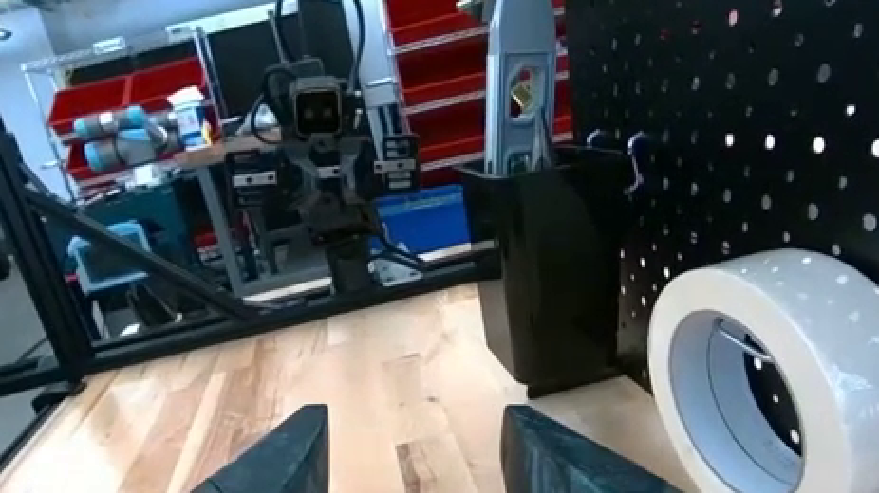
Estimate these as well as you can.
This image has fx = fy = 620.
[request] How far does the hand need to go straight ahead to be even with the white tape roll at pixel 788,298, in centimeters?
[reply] approximately 10.6 cm
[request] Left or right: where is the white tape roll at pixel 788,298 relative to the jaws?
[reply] right
